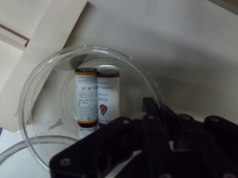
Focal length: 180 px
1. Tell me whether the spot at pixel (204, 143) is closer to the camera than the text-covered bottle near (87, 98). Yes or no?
Yes
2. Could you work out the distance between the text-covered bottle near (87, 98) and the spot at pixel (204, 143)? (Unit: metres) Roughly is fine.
0.10 metres
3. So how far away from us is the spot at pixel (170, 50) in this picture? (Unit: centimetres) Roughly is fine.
30 centimetres
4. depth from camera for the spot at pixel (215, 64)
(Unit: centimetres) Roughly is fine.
33 centimetres
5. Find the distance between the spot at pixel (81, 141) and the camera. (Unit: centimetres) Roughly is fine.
10 centimetres
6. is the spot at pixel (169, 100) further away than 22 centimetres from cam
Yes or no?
Yes
